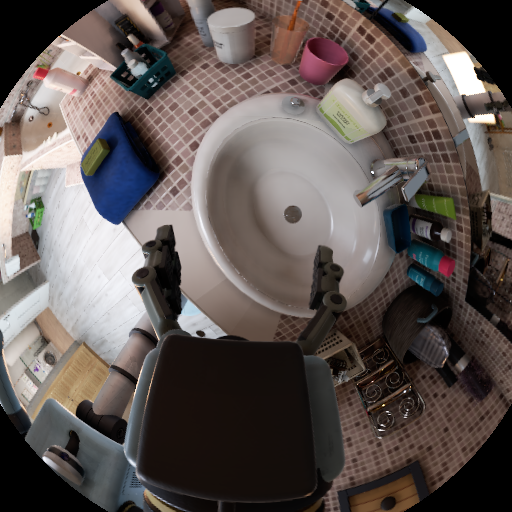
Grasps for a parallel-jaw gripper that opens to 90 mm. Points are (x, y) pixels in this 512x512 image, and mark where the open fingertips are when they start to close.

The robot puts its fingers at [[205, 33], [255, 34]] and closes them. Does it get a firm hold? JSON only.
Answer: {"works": true}

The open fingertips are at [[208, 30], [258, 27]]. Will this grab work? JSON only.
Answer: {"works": true}

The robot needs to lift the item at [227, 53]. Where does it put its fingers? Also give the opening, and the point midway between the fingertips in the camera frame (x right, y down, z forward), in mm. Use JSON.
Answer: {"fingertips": [[207, 31], [258, 25]], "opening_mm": 90, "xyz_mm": [-41, -403, 117]}

